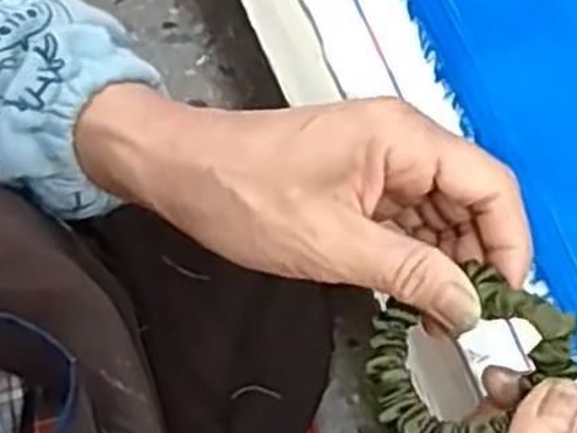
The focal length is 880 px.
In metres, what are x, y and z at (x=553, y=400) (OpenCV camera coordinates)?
(0.080, 0.056, 0.260)

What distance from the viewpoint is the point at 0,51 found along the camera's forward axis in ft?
1.02

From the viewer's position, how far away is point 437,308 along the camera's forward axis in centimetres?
27.9

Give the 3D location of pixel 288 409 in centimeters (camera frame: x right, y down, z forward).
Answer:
(0.1, 13.1, 61.1)

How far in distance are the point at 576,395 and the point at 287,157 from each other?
0.12m

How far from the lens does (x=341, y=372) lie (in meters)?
1.13

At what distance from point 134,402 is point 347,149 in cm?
11.5

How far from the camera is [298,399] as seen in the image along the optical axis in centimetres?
61.3

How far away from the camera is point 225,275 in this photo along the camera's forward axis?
1.906ft

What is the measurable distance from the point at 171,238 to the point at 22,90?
0.856ft

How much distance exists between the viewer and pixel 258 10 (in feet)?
1.43

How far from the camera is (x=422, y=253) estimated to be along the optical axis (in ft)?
0.92

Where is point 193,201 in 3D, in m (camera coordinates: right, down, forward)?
(-0.030, -0.005, 0.284)

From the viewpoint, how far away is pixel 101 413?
1.015 feet

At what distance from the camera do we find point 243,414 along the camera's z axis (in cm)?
61.8

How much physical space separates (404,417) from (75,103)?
0.15 meters

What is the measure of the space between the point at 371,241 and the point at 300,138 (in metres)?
0.04

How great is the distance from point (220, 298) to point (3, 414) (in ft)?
0.97
